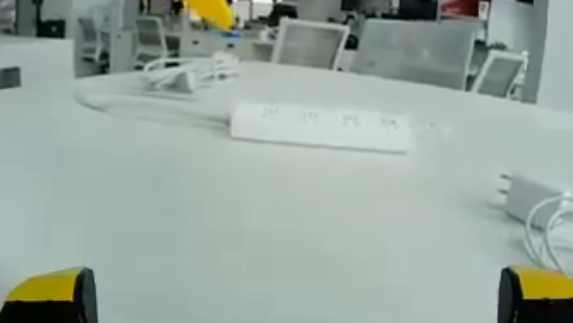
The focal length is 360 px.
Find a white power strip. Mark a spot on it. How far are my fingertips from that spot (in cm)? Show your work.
Where the fingertips would meet: pixel (328, 264), depth ≈ 12.8 cm
White power strip: pixel (259, 122), depth ≈ 38.2 cm
Ahead = object depth − fingertip depth = 38.2 − 12.8 = 25.4 cm
Right of the fingertips ≈ -5.2 cm
Down from the fingertips ≈ -4.9 cm
Total distance = √(ahead² + right² + down²) = √(25.4² + (-5.2)² + (-4.9)²) = 26.4 cm
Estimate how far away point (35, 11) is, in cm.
426.4
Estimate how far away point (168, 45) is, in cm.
343.4
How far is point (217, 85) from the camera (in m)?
0.700
